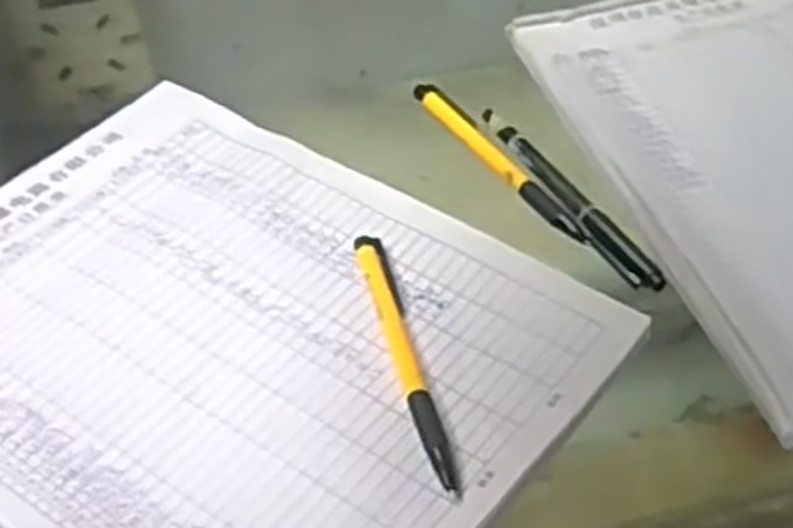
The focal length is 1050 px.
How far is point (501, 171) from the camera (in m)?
0.50
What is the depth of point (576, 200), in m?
0.48
